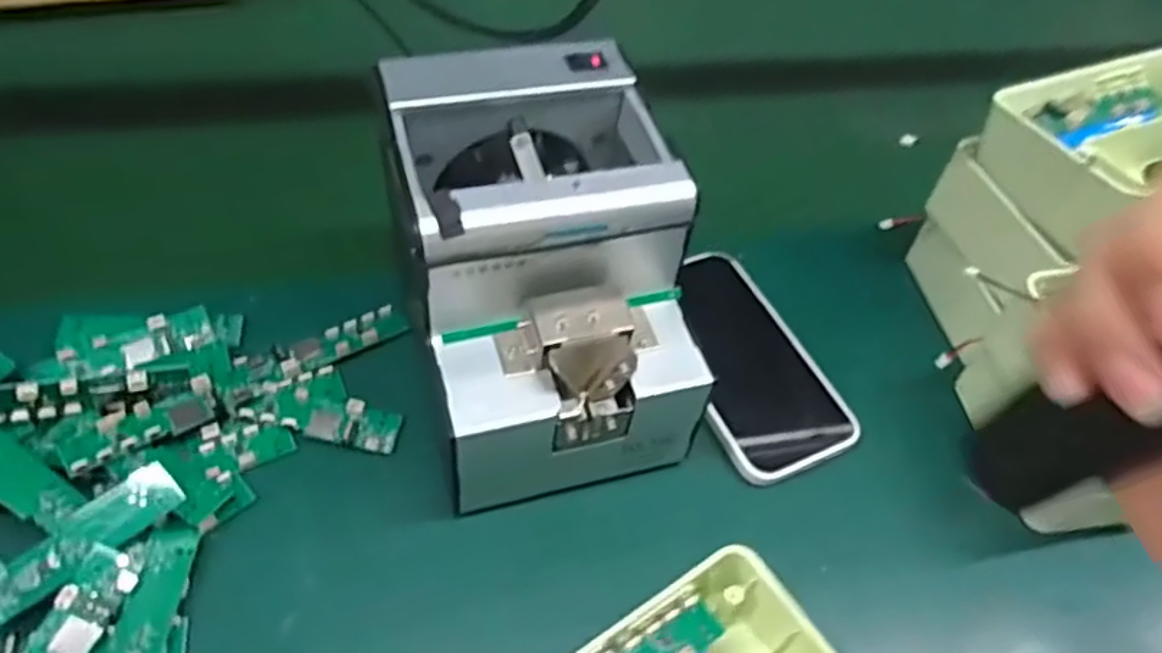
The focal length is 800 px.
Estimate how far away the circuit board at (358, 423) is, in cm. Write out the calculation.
Edges: (308, 412), (399, 434)
Real span ≈ 4.9 cm
Apparent span = √((399 − 308)² + (434 − 412)²) = 94 px
Depth = focal length × real span ÷ apparent span = 800 × 4.9 ÷ 94 = 41.7 cm
